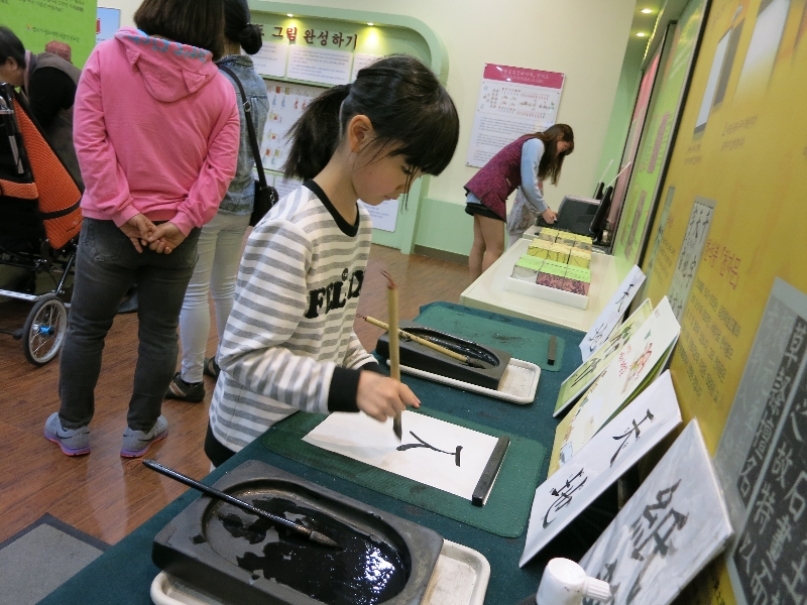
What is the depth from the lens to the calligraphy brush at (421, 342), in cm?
109.8
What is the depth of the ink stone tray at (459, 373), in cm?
107.9
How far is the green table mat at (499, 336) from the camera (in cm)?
137.1
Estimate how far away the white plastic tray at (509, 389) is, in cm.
107.6
